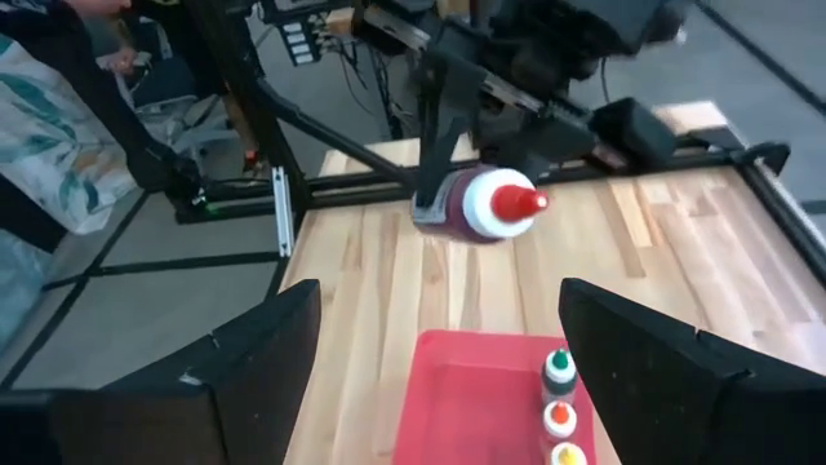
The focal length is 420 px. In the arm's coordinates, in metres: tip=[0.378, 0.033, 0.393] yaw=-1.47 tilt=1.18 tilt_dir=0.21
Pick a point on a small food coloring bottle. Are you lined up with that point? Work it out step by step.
Small food coloring bottle: at (560, 376)
Where the gripper would land if it went straight down: below the picture
Gap right in the picture: about 0.055 m
Gap up in the picture: about 0.126 m
Picture right, in the arm's axes = (cos(yaw), sin(yaw)) = (cos(-1.47), sin(-1.47)) = (0.101, -0.995)
Picture up, in the arm's axes = (-sin(yaw), cos(yaw)) = (0.995, 0.101)
Move = gap right * picture right + gap up * picture up = 0.055 * (0.101, -0.995) + 0.126 * (0.995, 0.101) = (0.131, -0.042) m
New position = tip + move = (0.378, 0.033) + (0.131, -0.042) = (0.509, -0.009) m
Distance to move = sqrt(0.131^2 + (-0.042)^2) = 0.138 m
Lined up (within 0.02 m)? 0.138 >= 0.02, so no
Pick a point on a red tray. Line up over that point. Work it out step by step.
Red tray: at (471, 413)
Where the gripper would land if it went straight down: below the picture
Gap right in the picture: about -0.044 m
Gap up in the picture: about 0.136 m
Picture right, in the arm's axes = (cos(yaw), sin(yaw)) = (cos(-1.47), sin(-1.47)) = (0.101, -0.995)
Picture up, in the arm's axes = (-sin(yaw), cos(yaw)) = (0.995, 0.101)
Move = gap right * picture right + gap up * picture up = -0.044 * (0.101, -0.995) + 0.136 * (0.995, 0.101) = (0.131, 0.058) m
New position = tip + move = (0.378, 0.033) + (0.131, 0.058) = (0.509, 0.091) m
Distance to move = sqrt(0.131^2 + 0.058^2) = 0.143 m
Lined up already (within 0.02 m)? 0.143 >= 0.02, so no
